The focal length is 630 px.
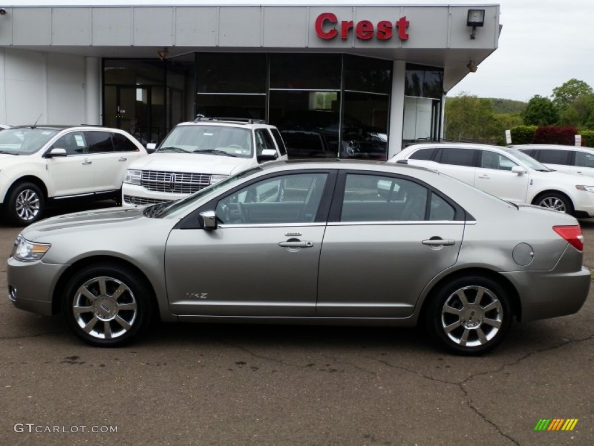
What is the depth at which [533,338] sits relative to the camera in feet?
18.4

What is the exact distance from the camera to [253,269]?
16.0 ft

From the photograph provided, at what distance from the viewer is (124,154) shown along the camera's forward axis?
12547mm

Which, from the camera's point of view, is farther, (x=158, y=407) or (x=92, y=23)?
(x=92, y=23)

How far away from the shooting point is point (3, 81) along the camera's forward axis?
20.6 meters

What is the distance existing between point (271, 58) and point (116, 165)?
8.53 meters

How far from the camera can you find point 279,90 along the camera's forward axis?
63.9 feet

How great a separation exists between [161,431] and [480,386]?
225cm

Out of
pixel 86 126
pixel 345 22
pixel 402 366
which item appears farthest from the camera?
pixel 345 22

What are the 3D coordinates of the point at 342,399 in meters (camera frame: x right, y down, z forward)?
(0.31, 1.19, 4.20)

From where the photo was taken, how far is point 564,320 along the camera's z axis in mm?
6160

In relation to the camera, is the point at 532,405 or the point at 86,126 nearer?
the point at 532,405

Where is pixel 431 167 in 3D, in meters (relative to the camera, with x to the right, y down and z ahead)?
(2.74, -1.13, 12.78)

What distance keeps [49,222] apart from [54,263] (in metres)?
0.74

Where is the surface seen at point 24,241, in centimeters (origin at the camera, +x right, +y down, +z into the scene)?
(-222, 15, 511)

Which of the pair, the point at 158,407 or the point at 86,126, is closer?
the point at 158,407

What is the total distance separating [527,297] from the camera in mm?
4941

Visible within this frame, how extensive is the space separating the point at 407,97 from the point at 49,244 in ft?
56.4

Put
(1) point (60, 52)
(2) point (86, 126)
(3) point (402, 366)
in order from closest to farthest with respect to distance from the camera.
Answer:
(3) point (402, 366)
(2) point (86, 126)
(1) point (60, 52)

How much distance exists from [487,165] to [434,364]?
8638 mm

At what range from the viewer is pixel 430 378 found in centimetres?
461

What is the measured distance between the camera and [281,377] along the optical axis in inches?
180

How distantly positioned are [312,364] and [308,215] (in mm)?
1172
